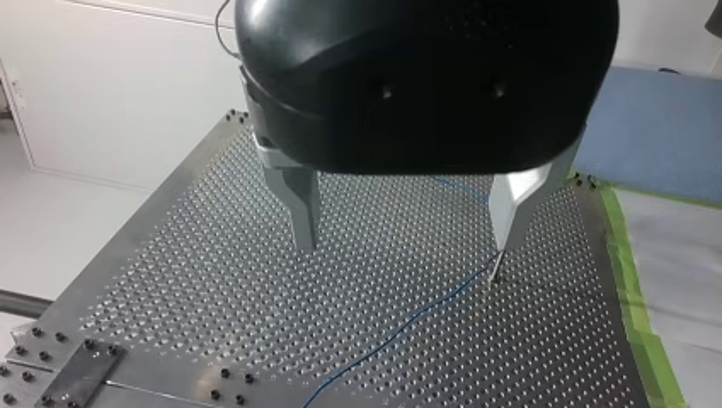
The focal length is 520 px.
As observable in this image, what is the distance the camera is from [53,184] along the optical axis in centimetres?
198.3

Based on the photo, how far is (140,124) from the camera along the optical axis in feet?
5.905

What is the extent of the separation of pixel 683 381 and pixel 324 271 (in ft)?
1.713

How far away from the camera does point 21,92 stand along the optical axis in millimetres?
1813

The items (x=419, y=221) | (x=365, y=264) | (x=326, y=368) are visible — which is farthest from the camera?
(x=419, y=221)

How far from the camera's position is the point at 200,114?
1733mm

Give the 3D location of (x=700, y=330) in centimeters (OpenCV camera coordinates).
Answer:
(51.0, 16.9, 79.3)

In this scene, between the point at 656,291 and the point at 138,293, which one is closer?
the point at 138,293

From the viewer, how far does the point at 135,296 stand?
2.322ft

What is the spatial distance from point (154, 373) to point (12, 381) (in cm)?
15.2

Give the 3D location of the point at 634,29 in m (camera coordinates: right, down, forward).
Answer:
(0.786, -0.561, 1.527)

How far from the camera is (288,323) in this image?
2.303ft

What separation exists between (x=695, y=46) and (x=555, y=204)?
929 mm

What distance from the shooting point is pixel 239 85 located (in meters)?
1.645

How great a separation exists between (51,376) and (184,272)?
0.696 ft

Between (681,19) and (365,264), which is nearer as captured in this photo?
(365,264)

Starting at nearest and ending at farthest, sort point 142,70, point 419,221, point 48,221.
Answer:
point 419,221 < point 142,70 < point 48,221

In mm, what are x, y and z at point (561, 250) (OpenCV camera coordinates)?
(338, 53, 903)

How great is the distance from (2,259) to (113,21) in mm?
839

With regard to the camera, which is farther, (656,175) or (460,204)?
(656,175)

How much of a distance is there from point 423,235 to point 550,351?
0.282 metres

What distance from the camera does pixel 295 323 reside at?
0.703 meters

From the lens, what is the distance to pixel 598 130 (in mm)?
1273
